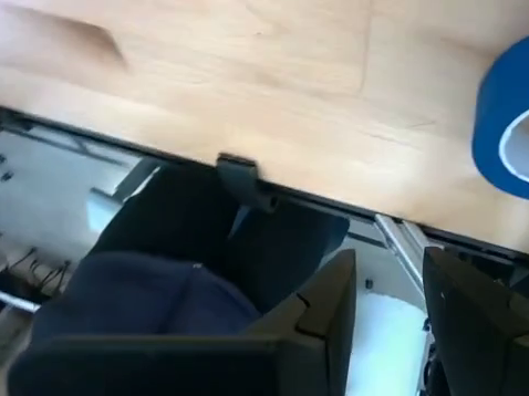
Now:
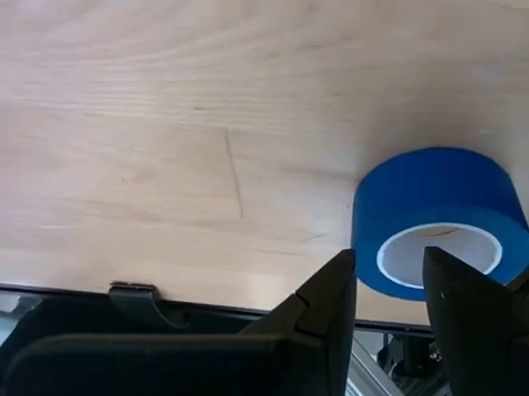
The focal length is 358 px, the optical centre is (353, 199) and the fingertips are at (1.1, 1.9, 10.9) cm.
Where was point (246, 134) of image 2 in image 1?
out of view
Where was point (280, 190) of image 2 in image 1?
[408, 62]
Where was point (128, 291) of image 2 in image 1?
[232, 165]
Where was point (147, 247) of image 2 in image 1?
[260, 116]
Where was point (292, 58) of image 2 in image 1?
out of view
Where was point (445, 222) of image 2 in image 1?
out of view
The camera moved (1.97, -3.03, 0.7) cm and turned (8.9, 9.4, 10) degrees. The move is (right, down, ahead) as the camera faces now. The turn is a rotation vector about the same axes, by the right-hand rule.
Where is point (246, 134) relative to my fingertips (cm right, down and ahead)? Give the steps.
Same point in image 1: out of view, so can't triangulate
Estimated depth ≈ 12.4 cm
Right of the camera = (x - centre x) * depth / focal length = (246 - 353) * 12.4 / 358 = -3.7 cm
Down from the camera = (y - centre y) * depth / focal length = (134 - 199) * 12.4 / 358 = -2.3 cm
Offset = (right, down, depth) - fingertips = (-3.7, -2.3, 12.4) - (1.1, 1.9, 10.9) = (-4.8, -4.2, 1.5) cm
Between the fingers? no
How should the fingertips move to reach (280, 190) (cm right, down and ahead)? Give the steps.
Same point in image 1: (408, 62)
Lens distortion: small
With the camera's turn undone = (408, 62) rotated by (-8.9, -9.4, -10) degrees = (329, 121)
Shift in y = 121 - 190 = -69 px
Pixels from centre = 121 - 199 = -78 px
Depth = (focal length * move down - pixels from centre * move ahead) / shift = (358 * (-3.03) - (-78) * 0.7) / (-69) = (-1084.74 - (-54.6)) / (-69) = -1030.14 / (-69) = 14.9 cm
Right of the camera = (x - centre x) * depth / focal length = (280 - 353) * 14.9 / 358 = -3.0 cm
Down from the camera = (y - centre y) * depth / focal length = (190 - 199) * 14.9 / 358 = -0.4 cm
Offset = (right, down, depth) - fingertips = (-3.0, -0.4, 14.9) - (1.1, 1.9, 10.9) = (-4.1, -2.3, 4.0) cm
Between the fingers? no
